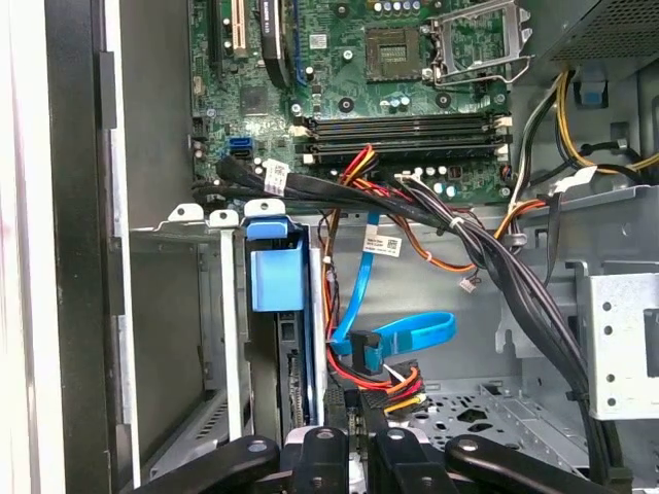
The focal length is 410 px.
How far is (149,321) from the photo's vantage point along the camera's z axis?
0.23 meters

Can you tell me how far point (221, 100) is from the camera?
0.32m

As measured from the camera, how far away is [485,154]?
0.987ft

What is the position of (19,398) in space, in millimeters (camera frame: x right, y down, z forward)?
(-258, 123, 338)

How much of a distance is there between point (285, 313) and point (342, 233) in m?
0.16

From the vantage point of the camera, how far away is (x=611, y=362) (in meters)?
0.17

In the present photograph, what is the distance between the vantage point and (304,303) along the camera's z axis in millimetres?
180

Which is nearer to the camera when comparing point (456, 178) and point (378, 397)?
point (378, 397)

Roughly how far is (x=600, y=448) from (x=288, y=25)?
0.955 feet

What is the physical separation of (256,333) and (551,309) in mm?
154

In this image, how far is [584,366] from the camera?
0.20 m

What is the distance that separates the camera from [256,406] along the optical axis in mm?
179

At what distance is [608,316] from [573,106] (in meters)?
0.22

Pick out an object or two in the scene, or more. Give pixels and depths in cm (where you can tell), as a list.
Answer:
- disk [278,278]: 17.5 cm
- blue flat cable [406,334]
- motherboard [412,63]: 31.2 cm

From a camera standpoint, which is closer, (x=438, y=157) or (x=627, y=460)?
(x=627, y=460)

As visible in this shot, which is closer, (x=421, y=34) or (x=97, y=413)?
(x=97, y=413)

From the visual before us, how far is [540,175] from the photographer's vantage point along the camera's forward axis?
0.32m

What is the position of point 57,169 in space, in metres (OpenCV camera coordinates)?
(-0.106, -0.032, 0.159)
